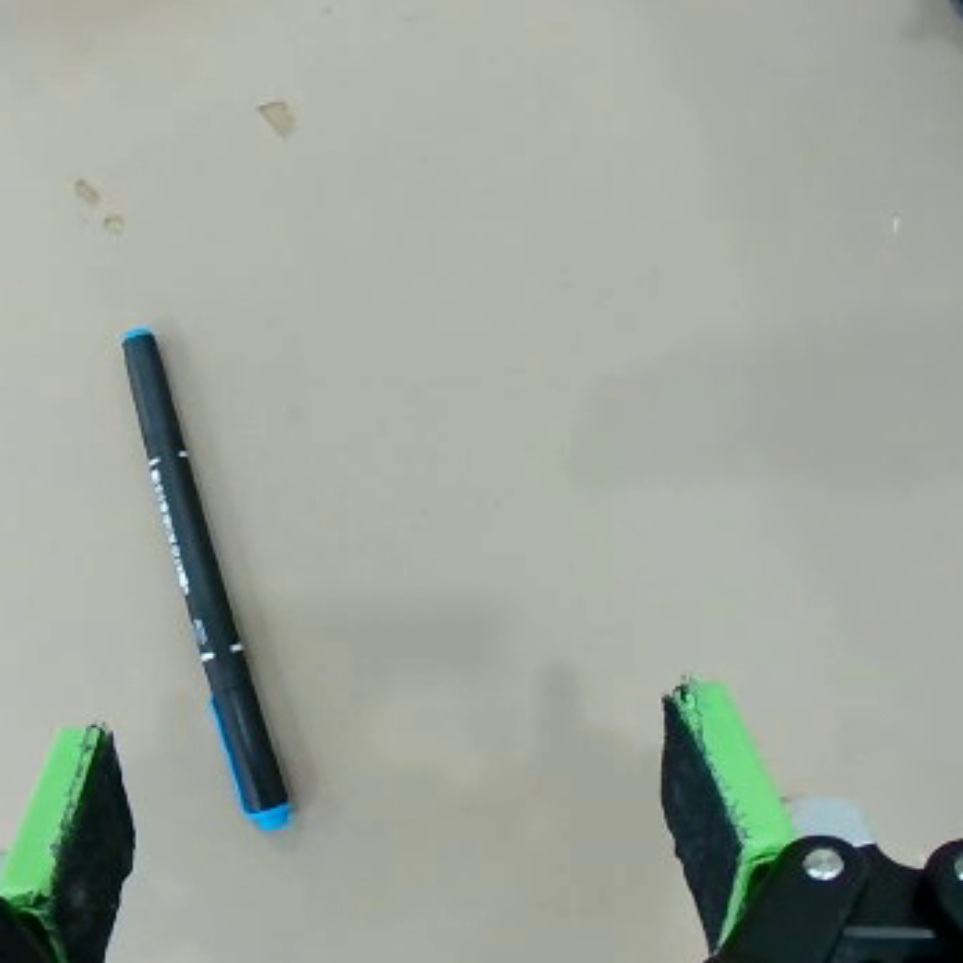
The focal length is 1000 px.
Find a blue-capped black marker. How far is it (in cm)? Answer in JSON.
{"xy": [253, 762], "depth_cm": 23.7}
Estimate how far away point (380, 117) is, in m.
0.258
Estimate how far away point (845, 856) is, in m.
0.095
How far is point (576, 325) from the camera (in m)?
0.244
